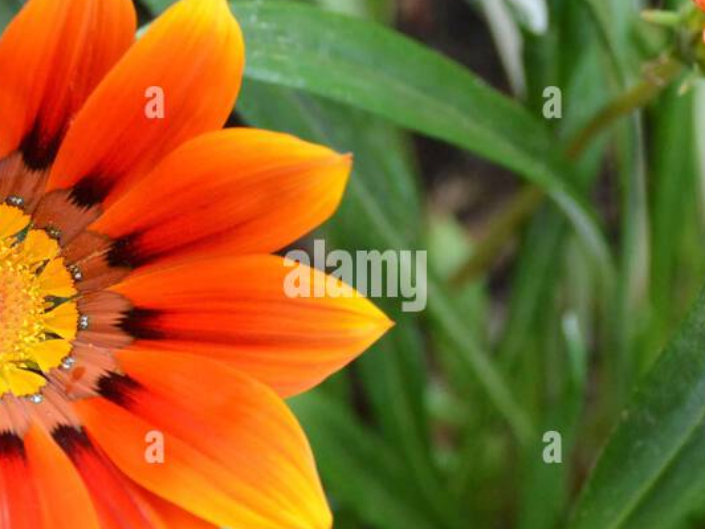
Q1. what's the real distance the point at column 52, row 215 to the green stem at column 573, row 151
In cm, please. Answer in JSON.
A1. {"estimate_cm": 6.5}

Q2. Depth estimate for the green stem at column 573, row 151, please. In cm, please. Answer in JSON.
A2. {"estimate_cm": 27.9}

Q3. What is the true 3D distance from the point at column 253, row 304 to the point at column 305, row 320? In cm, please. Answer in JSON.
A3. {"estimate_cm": 0.6}

